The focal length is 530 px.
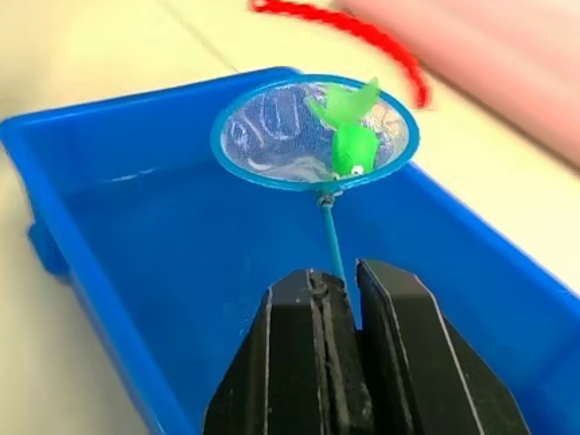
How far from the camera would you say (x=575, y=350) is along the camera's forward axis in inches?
8.80

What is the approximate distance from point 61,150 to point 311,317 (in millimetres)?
261

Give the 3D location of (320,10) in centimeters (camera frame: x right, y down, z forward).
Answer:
(3.9, -25.8, 66.3)

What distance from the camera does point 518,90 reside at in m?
0.504

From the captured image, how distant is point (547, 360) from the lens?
9.19 inches

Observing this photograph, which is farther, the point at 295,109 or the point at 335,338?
the point at 295,109

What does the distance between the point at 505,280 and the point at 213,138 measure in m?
0.150

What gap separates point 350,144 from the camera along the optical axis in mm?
186

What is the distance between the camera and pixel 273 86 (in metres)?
0.208

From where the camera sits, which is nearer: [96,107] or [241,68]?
[96,107]

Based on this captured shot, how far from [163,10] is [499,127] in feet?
1.303

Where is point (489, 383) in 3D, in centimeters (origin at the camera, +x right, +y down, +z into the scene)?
(2.4, 2.0, 6.2)

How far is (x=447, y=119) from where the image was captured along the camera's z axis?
20.61 inches

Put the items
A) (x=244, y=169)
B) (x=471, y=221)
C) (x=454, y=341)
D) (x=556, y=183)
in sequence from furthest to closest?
1. (x=556, y=183)
2. (x=471, y=221)
3. (x=244, y=169)
4. (x=454, y=341)

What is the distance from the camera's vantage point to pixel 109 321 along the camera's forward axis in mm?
192

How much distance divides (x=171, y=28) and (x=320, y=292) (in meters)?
0.569

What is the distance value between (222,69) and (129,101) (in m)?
0.245

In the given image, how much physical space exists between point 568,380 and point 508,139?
0.333 meters

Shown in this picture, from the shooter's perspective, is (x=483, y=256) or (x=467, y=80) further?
(x=467, y=80)

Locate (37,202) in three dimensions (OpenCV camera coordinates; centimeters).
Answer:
(-11.4, -0.7, 24.1)

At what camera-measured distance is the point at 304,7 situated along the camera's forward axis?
0.659 meters

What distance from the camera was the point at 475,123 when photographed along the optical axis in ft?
1.724

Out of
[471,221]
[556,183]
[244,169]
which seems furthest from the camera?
[556,183]
